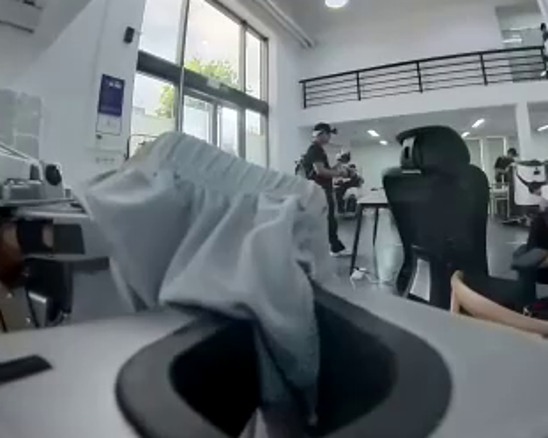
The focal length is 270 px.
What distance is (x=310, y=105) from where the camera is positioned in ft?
20.25

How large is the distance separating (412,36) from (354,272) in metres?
5.51

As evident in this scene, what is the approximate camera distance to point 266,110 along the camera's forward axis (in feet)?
18.20

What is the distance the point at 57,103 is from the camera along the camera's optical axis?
6.829 feet

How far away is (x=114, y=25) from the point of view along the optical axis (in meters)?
2.32

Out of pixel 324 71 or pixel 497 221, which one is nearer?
pixel 497 221

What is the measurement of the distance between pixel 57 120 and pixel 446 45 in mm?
6977

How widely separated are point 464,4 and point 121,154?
724.2 centimetres

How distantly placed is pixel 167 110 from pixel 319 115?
3.88 m

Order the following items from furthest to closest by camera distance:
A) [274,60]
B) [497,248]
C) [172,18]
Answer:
[274,60]
[172,18]
[497,248]

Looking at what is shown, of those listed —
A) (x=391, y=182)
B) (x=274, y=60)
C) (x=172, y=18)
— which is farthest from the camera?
(x=274, y=60)

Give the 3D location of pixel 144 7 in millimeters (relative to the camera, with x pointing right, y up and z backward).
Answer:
(-1750, 2585, -2543)

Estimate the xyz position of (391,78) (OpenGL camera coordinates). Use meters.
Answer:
(2.685, 3.074, -5.106)

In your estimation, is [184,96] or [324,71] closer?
[184,96]

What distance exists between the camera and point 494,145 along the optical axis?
5003 mm

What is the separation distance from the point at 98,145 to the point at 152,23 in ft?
6.85

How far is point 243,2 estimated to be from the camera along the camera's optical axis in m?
4.13

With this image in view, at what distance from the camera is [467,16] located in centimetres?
388.4

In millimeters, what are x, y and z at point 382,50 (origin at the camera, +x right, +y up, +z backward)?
(2534, 3785, -5009)

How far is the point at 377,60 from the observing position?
514.1cm

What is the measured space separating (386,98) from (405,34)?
63.28 inches

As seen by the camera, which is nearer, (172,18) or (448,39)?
(172,18)

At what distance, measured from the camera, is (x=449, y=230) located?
84.8 centimetres
